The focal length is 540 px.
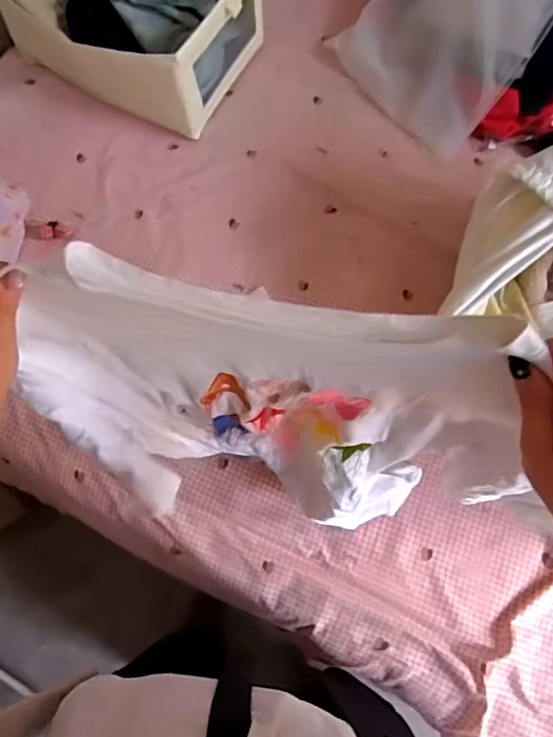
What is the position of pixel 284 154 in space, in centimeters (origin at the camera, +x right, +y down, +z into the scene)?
(1.0, -38.1, 101.6)

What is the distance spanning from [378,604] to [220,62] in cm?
92.0

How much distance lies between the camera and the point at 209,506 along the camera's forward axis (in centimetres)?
75.9

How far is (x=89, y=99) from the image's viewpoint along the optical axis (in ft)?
3.380

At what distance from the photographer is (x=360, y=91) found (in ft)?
3.557

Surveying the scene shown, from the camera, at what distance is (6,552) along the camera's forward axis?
1178 mm

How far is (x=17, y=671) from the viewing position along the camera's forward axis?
1136 mm

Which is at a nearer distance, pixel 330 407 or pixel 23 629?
pixel 330 407

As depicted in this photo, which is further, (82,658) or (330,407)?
(82,658)

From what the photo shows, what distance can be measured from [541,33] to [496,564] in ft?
2.730

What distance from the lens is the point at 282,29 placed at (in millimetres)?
1151

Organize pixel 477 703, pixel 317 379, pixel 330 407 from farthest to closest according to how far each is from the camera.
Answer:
pixel 477 703 > pixel 330 407 > pixel 317 379

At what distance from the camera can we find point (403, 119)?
41.20 inches

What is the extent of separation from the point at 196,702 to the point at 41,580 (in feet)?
3.098

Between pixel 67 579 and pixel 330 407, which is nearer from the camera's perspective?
pixel 330 407

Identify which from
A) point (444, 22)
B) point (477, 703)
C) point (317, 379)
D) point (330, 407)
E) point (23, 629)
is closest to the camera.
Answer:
point (317, 379)

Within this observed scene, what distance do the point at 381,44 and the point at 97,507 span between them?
96.4cm

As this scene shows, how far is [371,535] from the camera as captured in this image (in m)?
0.760

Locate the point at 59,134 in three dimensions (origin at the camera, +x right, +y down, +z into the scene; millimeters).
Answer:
(-400, -423, 1003)

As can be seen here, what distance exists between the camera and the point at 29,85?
3.394 ft

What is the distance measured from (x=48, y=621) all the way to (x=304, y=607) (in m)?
0.768

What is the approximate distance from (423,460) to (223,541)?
312mm

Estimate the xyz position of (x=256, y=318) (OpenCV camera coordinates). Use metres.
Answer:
(-0.013, -0.029, 0.330)
